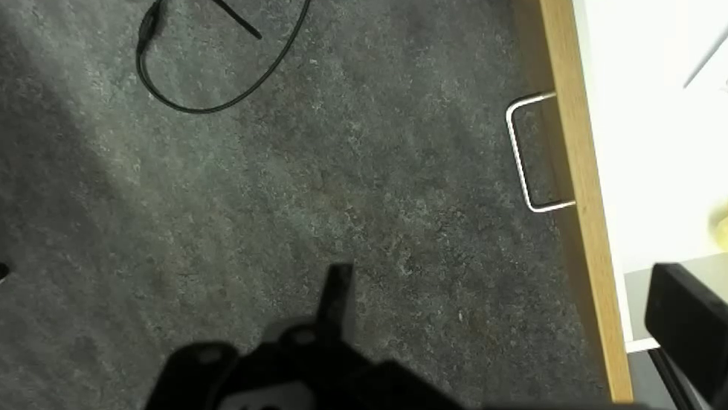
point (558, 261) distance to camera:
1.4 m.
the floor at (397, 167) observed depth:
1.4 m.
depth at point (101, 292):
1.7 m.
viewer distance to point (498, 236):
1.4 m.
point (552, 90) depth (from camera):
0.3 m.
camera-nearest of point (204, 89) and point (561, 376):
Point (204, 89).
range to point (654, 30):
0.4 m.
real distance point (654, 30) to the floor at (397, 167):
1.0 m.
